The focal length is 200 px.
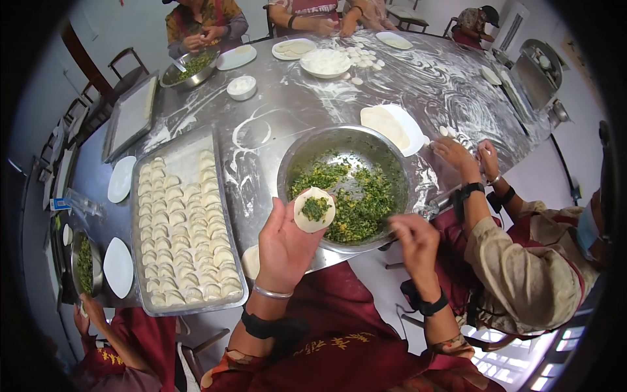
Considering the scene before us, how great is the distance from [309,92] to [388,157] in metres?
0.345

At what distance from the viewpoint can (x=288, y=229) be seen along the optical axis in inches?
11.76

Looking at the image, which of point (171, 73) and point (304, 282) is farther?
point (171, 73)

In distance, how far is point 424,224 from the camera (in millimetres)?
278

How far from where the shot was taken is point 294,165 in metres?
0.446

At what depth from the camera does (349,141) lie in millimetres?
476

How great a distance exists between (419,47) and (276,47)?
78.4 centimetres

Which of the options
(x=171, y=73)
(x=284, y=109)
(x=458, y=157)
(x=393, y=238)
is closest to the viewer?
(x=393, y=238)

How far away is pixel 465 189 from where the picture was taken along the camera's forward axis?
0.353m

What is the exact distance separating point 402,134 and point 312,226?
40.1 cm

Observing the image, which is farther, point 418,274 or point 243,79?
point 243,79

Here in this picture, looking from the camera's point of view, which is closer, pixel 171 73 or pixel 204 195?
pixel 204 195

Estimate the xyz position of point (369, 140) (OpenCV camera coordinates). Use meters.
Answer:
(0.139, -0.125, 0.453)

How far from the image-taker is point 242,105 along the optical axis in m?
0.590

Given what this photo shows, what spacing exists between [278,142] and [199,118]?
0.326m

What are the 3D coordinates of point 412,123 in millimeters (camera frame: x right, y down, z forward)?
(304, -206, 524)

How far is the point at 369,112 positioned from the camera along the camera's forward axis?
1.742ft

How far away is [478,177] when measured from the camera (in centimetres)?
34.0

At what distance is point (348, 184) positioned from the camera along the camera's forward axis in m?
0.483

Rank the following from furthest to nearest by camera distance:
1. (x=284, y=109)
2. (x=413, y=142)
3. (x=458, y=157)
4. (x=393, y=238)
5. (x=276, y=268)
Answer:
(x=284, y=109)
(x=413, y=142)
(x=458, y=157)
(x=393, y=238)
(x=276, y=268)

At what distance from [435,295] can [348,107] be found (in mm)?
549

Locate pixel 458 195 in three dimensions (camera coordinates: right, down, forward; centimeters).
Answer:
(35.4, 0.7, 38.8)

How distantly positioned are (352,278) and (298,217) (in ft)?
0.999
